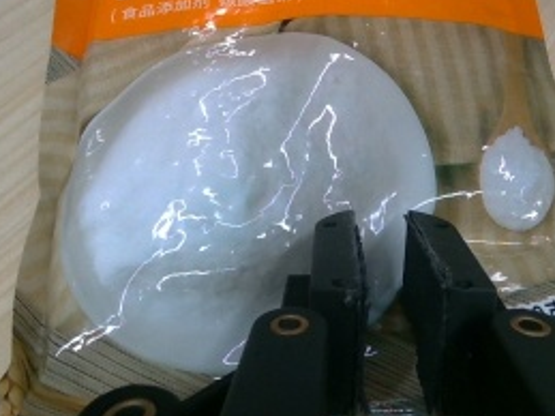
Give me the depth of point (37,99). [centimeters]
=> 16.2
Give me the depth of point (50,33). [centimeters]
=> 17.4
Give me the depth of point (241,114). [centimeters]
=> 10.4
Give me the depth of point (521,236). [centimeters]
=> 10.0
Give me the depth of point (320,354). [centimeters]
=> 6.1
